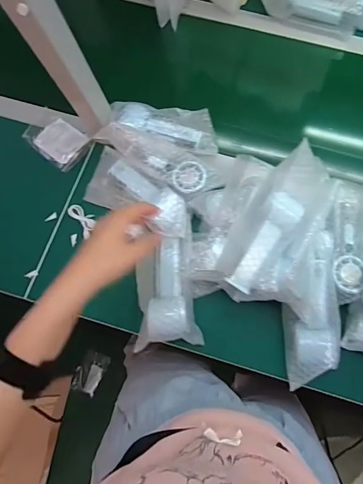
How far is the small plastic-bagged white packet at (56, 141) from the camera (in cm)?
67.8
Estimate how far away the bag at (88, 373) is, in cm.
123.1
